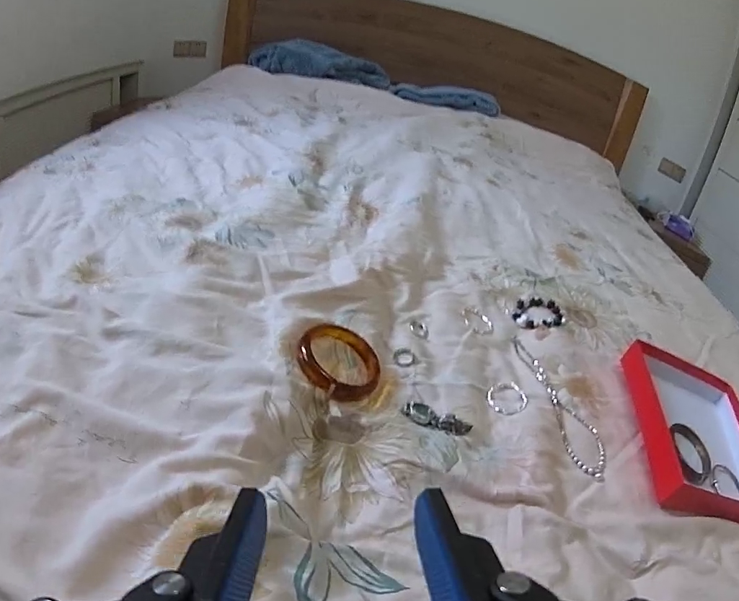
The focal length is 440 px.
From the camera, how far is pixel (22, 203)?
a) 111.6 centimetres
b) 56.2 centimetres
b)
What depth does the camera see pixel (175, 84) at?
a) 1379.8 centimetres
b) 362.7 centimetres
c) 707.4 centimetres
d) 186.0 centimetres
d)
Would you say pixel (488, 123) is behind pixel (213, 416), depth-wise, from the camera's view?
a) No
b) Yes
b)
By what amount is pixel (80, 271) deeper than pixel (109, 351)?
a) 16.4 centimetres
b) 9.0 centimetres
b)
